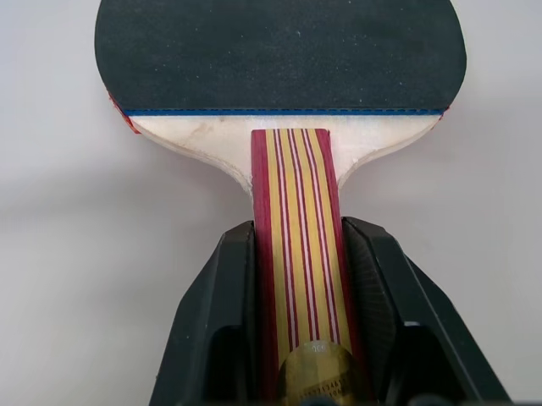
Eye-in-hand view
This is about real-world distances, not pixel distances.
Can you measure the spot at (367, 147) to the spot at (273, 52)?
around 0.05 m
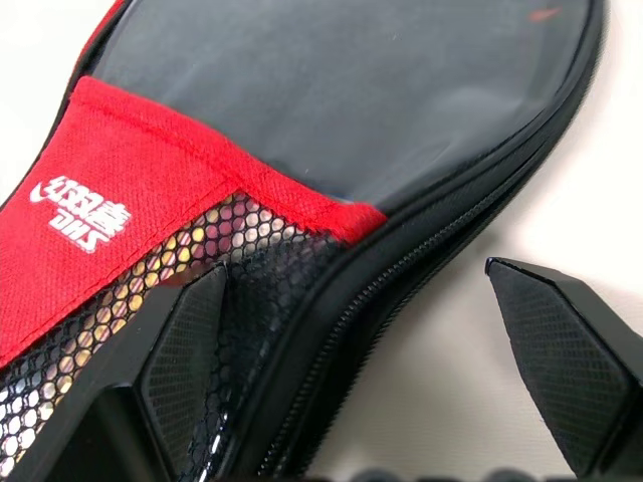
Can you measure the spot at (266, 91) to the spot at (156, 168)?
around 0.04 m
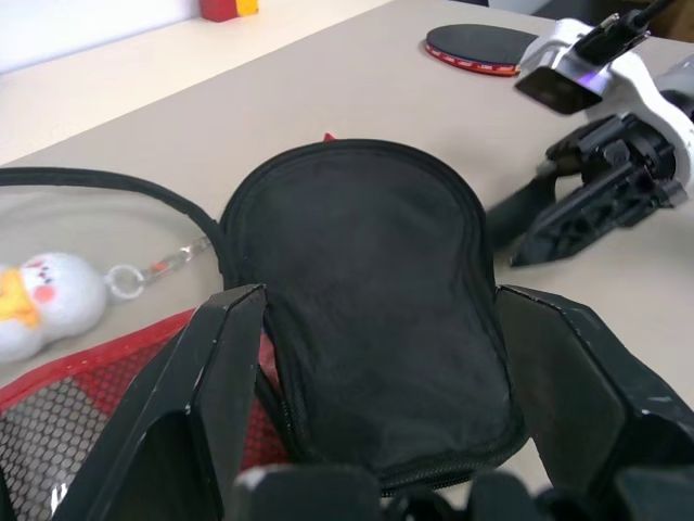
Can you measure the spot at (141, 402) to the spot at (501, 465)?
around 0.17 m
